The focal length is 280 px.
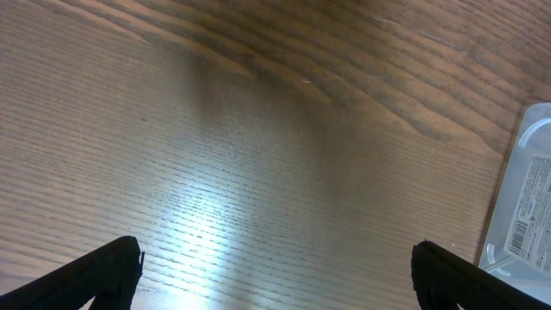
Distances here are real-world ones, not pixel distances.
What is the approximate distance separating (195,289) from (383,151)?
0.188 metres

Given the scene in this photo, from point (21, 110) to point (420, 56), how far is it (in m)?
0.288

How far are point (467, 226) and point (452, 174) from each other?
0.053 m

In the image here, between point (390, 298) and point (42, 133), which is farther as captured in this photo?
point (390, 298)

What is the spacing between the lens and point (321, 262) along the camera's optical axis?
0.235m

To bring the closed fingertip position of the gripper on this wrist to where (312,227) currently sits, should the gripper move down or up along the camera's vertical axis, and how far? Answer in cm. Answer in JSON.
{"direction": "down", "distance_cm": 2.5}

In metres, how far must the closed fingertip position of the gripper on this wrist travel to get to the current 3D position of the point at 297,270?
0.152

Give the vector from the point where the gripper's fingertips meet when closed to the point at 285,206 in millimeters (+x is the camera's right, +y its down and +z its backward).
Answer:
(7, 6, -127)

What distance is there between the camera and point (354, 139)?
21.9 cm

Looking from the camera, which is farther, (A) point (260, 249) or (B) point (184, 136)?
(A) point (260, 249)

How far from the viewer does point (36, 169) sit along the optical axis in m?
0.195

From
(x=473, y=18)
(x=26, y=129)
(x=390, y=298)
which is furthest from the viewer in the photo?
(x=390, y=298)

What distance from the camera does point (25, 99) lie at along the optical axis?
187 mm

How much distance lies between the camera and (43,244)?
0.671 feet

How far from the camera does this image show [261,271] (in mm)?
229

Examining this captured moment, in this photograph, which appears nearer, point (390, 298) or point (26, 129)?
point (26, 129)

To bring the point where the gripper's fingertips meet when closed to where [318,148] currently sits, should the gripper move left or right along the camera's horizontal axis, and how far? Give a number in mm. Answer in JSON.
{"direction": "right", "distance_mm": 32}

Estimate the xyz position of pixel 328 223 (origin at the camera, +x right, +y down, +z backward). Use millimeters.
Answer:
(41, 56, -229)

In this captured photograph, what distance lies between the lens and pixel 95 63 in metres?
0.188

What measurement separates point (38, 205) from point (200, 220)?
115 millimetres

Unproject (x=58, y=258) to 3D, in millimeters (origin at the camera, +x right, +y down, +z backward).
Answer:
(-165, 78, -208)

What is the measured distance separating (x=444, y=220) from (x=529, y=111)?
11.5cm

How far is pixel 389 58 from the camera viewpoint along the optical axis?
0.693 ft

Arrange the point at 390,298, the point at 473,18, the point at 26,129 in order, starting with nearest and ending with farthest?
1. the point at 26,129
2. the point at 473,18
3. the point at 390,298

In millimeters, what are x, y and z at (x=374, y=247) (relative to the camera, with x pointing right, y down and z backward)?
(82, 79, -238)

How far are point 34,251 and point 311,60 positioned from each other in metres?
0.249

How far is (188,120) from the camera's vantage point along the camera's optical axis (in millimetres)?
202
